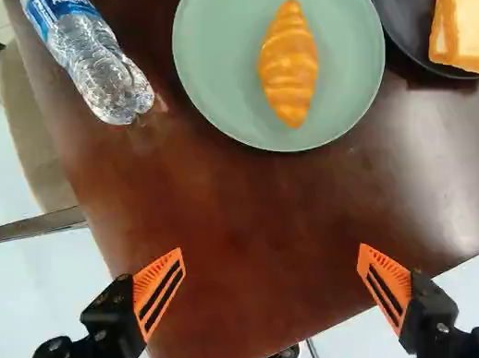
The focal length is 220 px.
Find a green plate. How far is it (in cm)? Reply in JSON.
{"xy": [218, 55], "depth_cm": 26.5}
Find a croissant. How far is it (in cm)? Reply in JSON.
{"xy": [288, 63], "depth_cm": 23.3}
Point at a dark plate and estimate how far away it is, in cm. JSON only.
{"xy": [402, 22], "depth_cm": 28.9}
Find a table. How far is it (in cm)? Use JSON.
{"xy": [246, 197], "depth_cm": 27.7}
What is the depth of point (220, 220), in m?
0.275
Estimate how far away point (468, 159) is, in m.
0.303
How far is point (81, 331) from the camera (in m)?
0.910
